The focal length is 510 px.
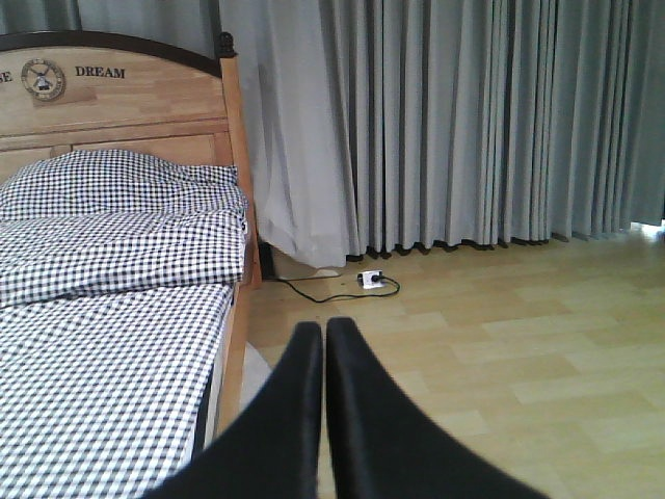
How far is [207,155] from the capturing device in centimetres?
219.8

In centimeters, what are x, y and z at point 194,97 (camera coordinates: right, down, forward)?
(-52.6, -53.5, 212.6)

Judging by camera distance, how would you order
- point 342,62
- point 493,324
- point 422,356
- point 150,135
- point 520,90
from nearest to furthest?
1. point 422,356
2. point 493,324
3. point 150,135
4. point 342,62
5. point 520,90

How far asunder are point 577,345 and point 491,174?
99.6 centimetres

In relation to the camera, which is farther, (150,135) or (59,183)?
(150,135)

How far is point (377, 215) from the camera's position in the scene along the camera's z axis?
8.456ft

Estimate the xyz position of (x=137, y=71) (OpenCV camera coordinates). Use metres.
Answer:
(-0.739, -0.624, 2.074)

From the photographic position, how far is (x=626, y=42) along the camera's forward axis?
244.7cm

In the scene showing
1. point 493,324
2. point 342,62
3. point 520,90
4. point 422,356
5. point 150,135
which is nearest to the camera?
point 422,356

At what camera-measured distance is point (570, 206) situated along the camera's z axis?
266.1 cm

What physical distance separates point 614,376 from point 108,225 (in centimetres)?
164.0

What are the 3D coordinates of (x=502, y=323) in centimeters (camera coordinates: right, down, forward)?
(69.1, 37.2, 200.6)

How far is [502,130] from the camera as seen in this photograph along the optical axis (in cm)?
251.9

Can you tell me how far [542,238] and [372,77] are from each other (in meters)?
1.219

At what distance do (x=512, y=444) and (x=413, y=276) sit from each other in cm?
109.2

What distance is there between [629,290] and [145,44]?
222.1 centimetres

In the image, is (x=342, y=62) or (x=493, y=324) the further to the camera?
(x=342, y=62)

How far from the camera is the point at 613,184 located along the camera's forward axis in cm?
264.4

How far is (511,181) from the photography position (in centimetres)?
257.8

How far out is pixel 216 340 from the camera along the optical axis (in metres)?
1.105

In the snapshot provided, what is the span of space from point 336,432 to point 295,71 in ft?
7.484

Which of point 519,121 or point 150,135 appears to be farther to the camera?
point 519,121

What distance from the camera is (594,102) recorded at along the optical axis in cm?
252.9
